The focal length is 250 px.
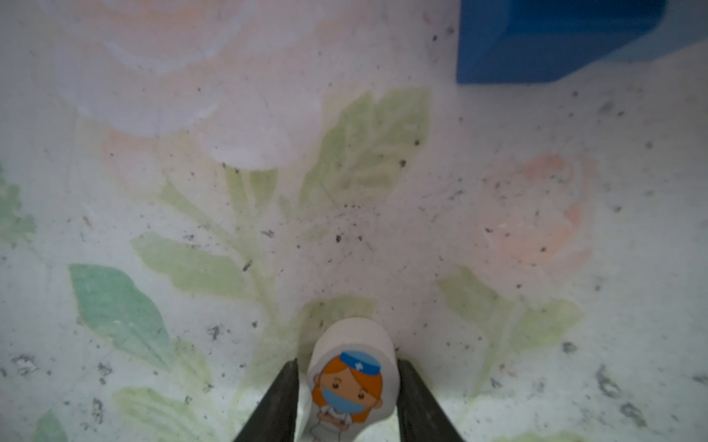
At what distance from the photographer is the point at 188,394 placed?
108mm

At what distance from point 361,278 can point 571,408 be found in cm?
9.7

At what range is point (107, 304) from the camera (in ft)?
0.334

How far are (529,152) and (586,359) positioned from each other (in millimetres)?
77

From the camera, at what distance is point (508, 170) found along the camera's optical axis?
83 mm

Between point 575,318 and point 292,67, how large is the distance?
0.131 meters

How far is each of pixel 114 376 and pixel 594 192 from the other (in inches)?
7.87

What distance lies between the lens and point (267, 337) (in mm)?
100

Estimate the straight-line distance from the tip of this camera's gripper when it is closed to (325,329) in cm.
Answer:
1.7

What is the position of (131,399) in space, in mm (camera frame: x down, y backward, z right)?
(69, -110, -96)

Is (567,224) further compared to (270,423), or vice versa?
(567,224)

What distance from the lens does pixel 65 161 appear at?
9.1cm

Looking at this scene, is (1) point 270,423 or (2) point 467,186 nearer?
(1) point 270,423

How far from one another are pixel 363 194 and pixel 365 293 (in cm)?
3.5

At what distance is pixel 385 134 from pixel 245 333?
9.0 cm

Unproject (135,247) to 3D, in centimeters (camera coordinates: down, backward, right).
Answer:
(0.5, -9.6, -8.3)

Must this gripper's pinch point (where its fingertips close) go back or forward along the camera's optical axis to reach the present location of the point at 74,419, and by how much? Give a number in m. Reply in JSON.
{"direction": "forward", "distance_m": 0.020}

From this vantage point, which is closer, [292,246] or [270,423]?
[270,423]

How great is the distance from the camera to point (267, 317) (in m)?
0.099

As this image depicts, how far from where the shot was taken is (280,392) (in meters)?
0.076

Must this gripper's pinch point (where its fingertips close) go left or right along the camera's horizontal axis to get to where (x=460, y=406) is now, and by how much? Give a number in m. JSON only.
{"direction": "right", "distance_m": 0.047}

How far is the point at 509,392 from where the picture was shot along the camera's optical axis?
9.8 cm

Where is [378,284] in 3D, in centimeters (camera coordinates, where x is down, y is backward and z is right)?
(1.8, -9.3, 1.2)

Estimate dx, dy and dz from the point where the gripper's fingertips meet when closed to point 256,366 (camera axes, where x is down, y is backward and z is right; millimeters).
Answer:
(1, -9, -37)

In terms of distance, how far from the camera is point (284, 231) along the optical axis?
9.2 centimetres
